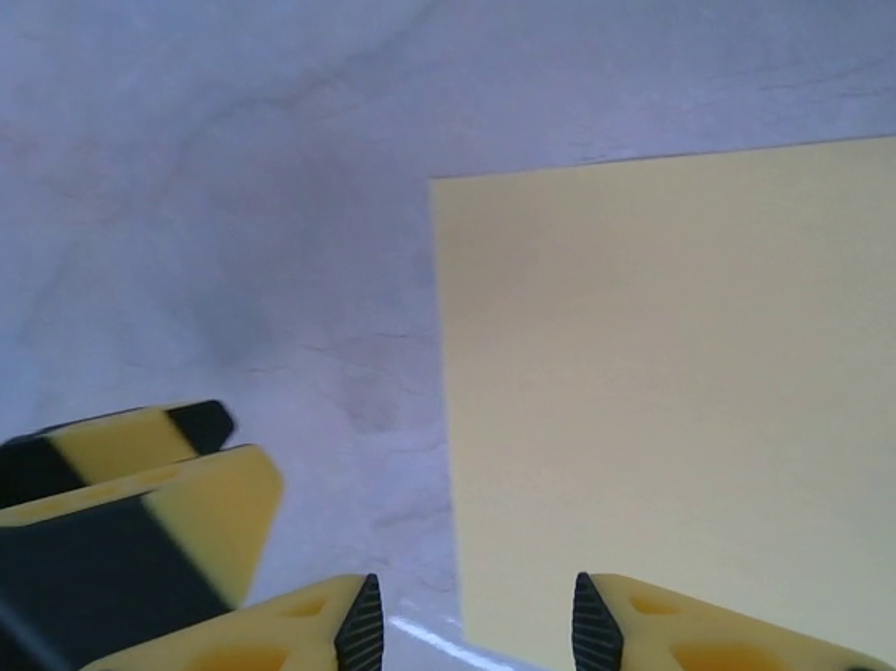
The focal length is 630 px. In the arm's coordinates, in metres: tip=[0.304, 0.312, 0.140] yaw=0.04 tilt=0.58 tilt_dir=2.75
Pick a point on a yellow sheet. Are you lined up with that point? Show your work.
Yellow sheet: pixel (716, 355)
Going straight down, the gripper lands at: (682, 397)
Offset right in the image: about 0.010 m
Offset up in the image: about 0.015 m
Image right, in the arm's axes = (cos(yaw), sin(yaw)) = (cos(0.04), sin(0.04)) = (0.999, 0.040)
Image up, in the arm's axes = (-sin(yaw), cos(yaw)) = (-0.040, 0.999)
Move = offset right * image right + offset up * image up = 0.010 * (0.999, 0.040) + 0.015 * (-0.040, 0.999) = (0.009, 0.015) m
New position = tip + move = (0.304, 0.312) + (0.009, 0.015) = (0.313, 0.327) m
Distance to move = sqrt(0.009^2 + 0.015^2) = 0.017 m
Lined up (within 0.02 m)? 0.017 < 0.02, so yes
